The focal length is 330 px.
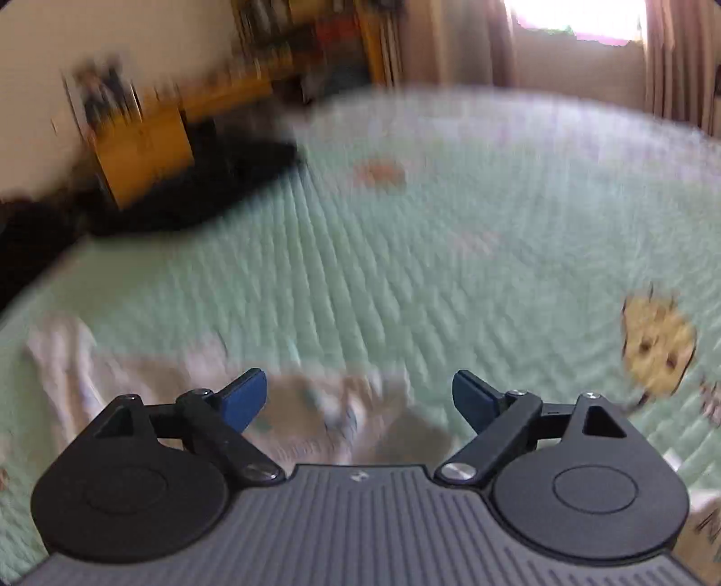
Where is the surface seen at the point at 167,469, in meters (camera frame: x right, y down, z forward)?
(-0.037, 0.034, 0.051)

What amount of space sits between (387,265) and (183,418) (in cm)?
25.4

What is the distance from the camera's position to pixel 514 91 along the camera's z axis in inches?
60.12

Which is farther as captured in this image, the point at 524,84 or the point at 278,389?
the point at 524,84

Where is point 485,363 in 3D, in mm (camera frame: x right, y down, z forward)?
(83, 48, 209)

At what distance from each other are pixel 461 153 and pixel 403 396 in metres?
0.482

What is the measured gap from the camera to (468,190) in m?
0.413

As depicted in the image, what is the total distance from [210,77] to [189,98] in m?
0.705

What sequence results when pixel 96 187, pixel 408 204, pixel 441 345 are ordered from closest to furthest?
pixel 441 345, pixel 408 204, pixel 96 187

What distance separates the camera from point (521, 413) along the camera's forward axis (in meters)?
0.076

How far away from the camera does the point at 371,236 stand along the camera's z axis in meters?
0.358

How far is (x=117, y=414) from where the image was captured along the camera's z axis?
0.068 m

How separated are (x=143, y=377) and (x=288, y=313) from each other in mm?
149

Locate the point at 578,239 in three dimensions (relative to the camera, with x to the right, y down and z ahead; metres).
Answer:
(0.227, -0.055, 0.295)

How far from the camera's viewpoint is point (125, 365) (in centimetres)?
26.5

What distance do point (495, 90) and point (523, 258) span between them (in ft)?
5.984

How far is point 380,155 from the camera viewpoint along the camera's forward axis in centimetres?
58.8

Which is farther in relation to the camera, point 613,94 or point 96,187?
point 613,94

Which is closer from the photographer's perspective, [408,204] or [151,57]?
[408,204]

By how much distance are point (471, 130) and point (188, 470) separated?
0.771 meters

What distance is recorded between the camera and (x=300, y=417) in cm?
19.0

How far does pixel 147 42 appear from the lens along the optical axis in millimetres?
1238

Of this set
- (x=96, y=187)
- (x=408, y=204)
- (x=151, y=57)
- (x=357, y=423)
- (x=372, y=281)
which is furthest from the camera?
(x=151, y=57)
